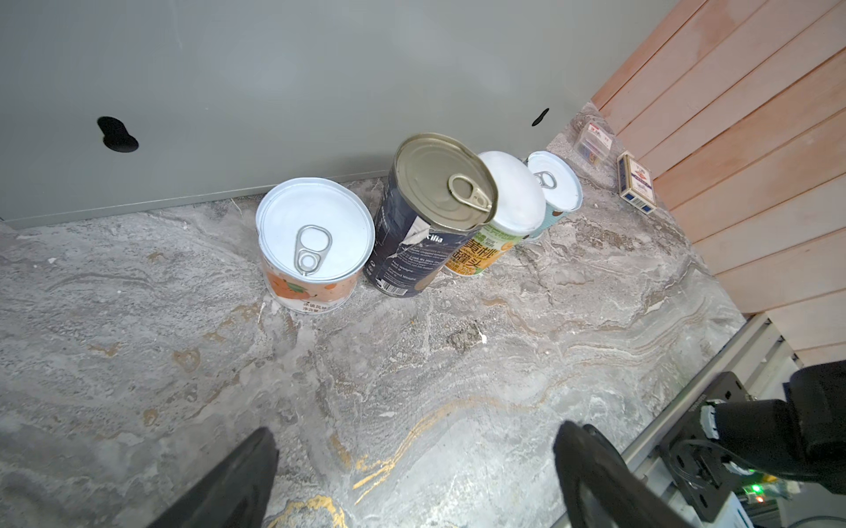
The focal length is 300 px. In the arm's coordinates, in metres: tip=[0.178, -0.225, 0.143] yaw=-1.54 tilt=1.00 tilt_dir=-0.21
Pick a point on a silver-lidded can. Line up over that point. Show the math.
Silver-lidded can: pixel (439, 196)
Spot straight below the gripper: (343, 444)
Error right in the picture ≈ 0.029 m
Error up in the picture ≈ 0.126 m
Picture right, in the arm's axes = (cos(yaw), sin(yaw)) = (cos(-1.54), sin(-1.54)) = (0.031, -1.000)
Picture up, in the arm's axes = (-sin(yaw), cos(yaw)) = (1.000, 0.031)
Move = error right * picture right + error up * picture up = 0.029 * (0.031, -1.000) + 0.126 * (1.000, 0.031) = (0.127, -0.025) m
Target = tip + move = (0.178, -0.225) + (0.127, -0.025) = (0.305, -0.250) m
Distance to move = sqrt(0.127^2 + (-0.025)^2) = 0.129 m
Lined up before moving (within 0.02 m)? 0.129 >= 0.02, so no
